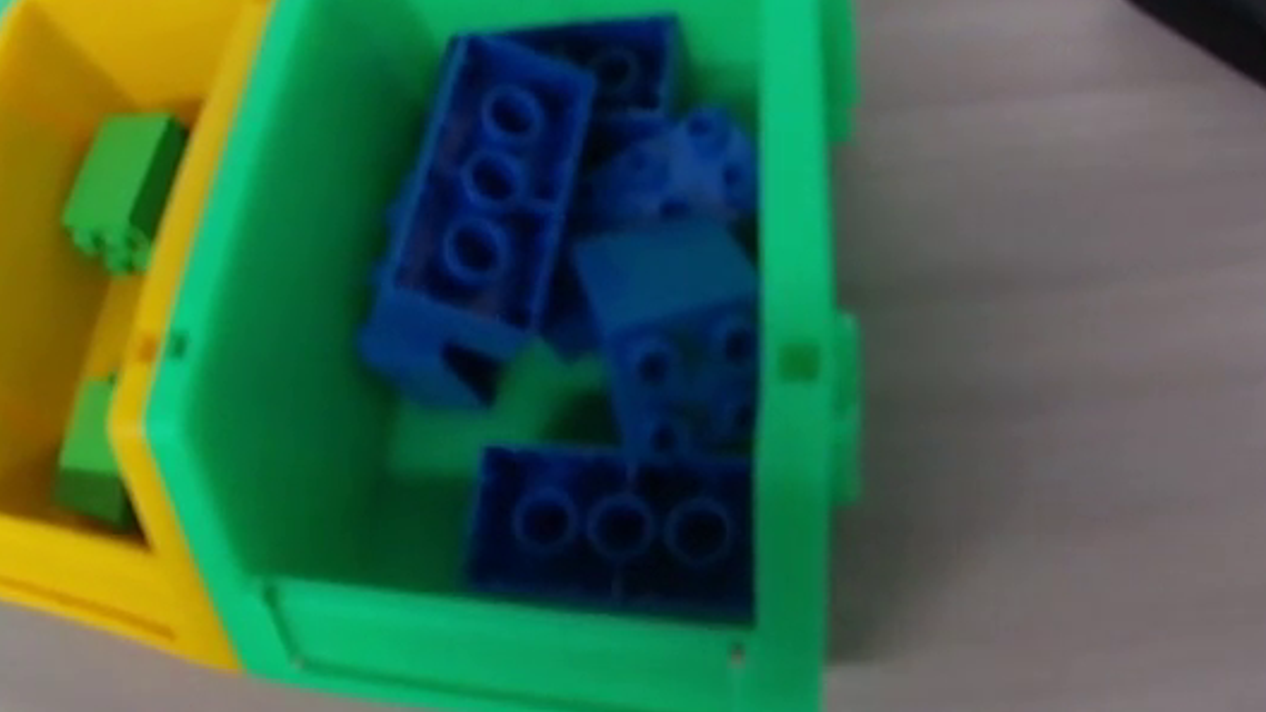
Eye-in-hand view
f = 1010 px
Q1. Does the blue brick at [461, 288] measure wider than 0.018 m across?
A1. Yes.

Q2. What is the longest dimension of the blue brick at [461, 288]? Use m.
A2. Around 0.083 m.

Q3. closer one? the small green brick at [116, 207] / the blue brick at [461, 288]
A3. The blue brick.

